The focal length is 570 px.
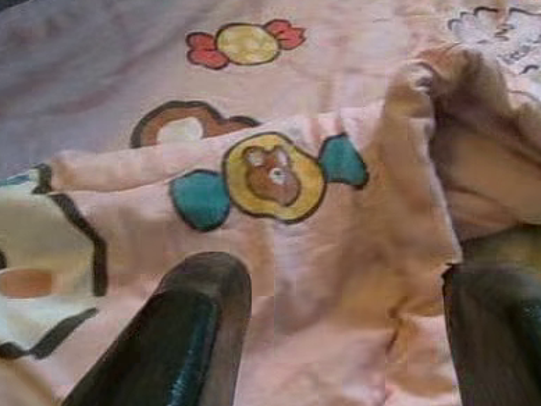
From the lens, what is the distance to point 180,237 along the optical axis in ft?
1.201

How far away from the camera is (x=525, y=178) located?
0.381m

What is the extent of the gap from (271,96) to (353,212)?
0.183 m

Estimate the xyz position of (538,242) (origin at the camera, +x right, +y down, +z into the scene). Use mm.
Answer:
(207, 30, 409)

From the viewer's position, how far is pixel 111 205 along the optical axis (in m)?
0.370

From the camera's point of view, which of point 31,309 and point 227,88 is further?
point 227,88

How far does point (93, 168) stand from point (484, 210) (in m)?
0.278

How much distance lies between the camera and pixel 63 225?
0.368 meters

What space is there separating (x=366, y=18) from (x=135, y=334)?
1.929ft

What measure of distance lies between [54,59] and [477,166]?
15.18 inches

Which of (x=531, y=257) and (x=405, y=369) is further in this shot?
(x=531, y=257)

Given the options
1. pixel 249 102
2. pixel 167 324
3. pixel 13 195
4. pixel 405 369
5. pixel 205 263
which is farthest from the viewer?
pixel 249 102

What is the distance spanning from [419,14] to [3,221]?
0.467 metres

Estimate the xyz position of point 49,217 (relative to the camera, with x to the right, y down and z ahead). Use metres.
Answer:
(-0.144, 0.010, 0.371)

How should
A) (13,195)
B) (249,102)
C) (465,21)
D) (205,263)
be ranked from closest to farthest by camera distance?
(205,263) → (13,195) → (249,102) → (465,21)

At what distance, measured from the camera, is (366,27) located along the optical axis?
59.2 cm

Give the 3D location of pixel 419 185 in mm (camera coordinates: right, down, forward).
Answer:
(96, -11, 354)

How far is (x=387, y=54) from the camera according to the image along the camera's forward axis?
55.6cm

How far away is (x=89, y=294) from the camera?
1.159 ft

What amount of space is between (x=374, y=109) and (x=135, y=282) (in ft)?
0.694

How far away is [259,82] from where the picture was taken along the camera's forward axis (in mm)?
535

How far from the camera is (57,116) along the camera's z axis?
1.657 feet

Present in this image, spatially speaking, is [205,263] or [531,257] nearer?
[205,263]
